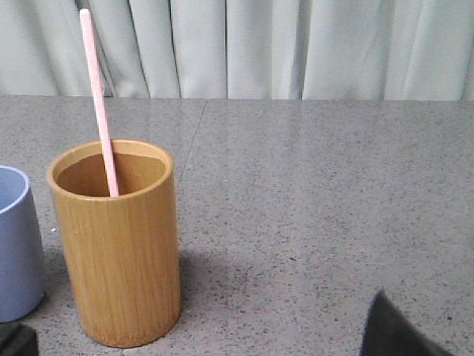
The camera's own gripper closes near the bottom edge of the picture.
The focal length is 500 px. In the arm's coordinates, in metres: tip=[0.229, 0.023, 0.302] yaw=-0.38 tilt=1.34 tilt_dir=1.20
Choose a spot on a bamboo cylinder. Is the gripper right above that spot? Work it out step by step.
Bamboo cylinder: at (121, 243)
Spot straight below the gripper: below the image
Gap right in the image ~ -0.052 m
Gap up in the image ~ 0.171 m
Image right, in the arm's axes = (cos(yaw), sin(yaw)) = (cos(-0.38), sin(-0.38)) = (0.929, -0.371)
Image up, in the arm's axes = (-sin(yaw), cos(yaw)) = (0.371, 0.929)
Move = gap right * image right + gap up * image up = -0.052 * (0.929, -0.371) + 0.171 * (0.371, 0.929) = (0.015, 0.178) m
New position = tip + move = (0.229, 0.023) + (0.015, 0.178) = (0.244, 0.201) m
Length of the move = sqrt(0.015**2 + 0.178**2) = 0.179 m
Lined up (within 0.02 m)? 0.179 >= 0.02, so no
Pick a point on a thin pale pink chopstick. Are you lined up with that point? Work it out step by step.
Thin pale pink chopstick: at (97, 102)
Spot straight below the gripper: below the image
Gap right in the image ~ -0.067 m
Gap up in the image ~ 0.248 m
Image right, in the arm's axes = (cos(yaw), sin(yaw)) = (cos(-0.38), sin(-0.38)) = (0.929, -0.371)
Image up, in the arm's axes = (-sin(yaw), cos(yaw)) = (0.371, 0.929)
Move = gap right * image right + gap up * image up = -0.067 * (0.929, -0.371) + 0.248 * (0.371, 0.929) = (0.030, 0.255) m
New position = tip + move = (0.229, 0.023) + (0.030, 0.255) = (0.259, 0.278) m
Length of the move = sqrt(0.030**2 + 0.255**2) = 0.257 m
Lined up (within 0.02 m)? 0.257 >= 0.02, so no
